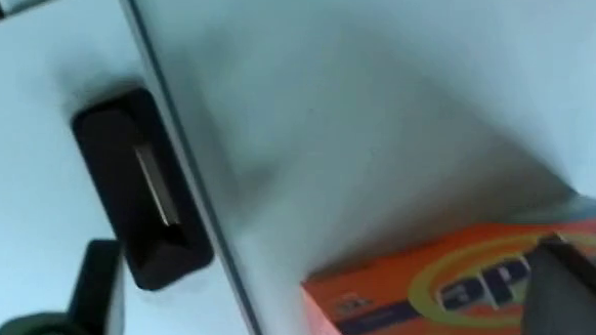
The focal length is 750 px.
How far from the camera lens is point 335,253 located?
570 mm

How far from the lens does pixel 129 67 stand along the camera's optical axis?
515mm

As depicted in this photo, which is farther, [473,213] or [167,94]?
[473,213]

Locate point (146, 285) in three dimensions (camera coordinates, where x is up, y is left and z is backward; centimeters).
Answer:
(-8.3, 10.6, -51.7)

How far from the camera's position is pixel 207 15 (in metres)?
0.531

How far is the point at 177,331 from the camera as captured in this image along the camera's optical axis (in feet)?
1.779

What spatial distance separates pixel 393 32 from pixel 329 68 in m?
0.053

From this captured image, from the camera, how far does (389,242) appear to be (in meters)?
0.578

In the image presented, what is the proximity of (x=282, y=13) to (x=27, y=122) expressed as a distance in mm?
196

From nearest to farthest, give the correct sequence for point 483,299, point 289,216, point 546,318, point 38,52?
point 546,318 < point 483,299 < point 38,52 < point 289,216

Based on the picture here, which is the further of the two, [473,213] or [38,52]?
[473,213]

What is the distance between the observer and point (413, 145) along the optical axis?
1.881 ft

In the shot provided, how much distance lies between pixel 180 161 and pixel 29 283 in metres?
0.140

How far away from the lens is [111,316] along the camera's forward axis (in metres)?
0.125

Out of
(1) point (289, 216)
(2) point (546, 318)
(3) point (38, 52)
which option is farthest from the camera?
(1) point (289, 216)

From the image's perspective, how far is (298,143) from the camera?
554mm

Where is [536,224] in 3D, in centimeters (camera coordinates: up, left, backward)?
(-4.0, -16.2, -55.1)

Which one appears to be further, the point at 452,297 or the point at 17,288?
the point at 17,288

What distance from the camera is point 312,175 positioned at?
55.9 centimetres

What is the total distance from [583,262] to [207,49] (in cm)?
41.0

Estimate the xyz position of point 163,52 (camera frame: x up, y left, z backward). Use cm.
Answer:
(8.2, 9.6, -52.7)

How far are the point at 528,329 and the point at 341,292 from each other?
0.359m

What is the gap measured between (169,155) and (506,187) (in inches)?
10.07
